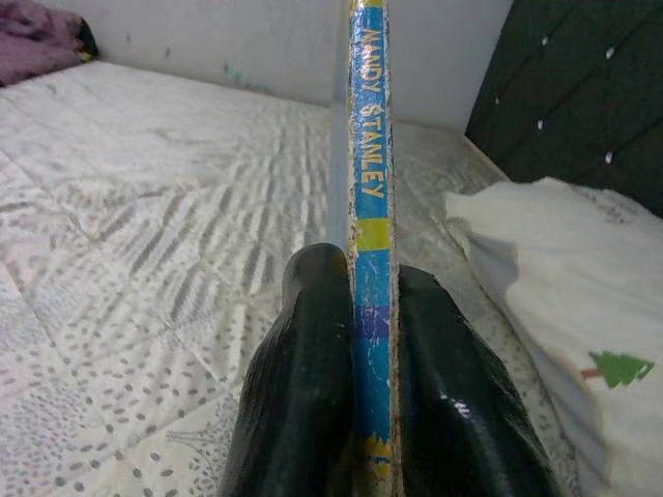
what is distance of the point at column 61, row 90 to the camera
Give it in millimetres. Leave out the unit.
1046
Checking: how far is the point at column 219, row 364 from my camera right now in millimetres? Leave out the unit.
437
What's the depth to the point at column 611, row 281 in millimetres? Leave out the unit.
476
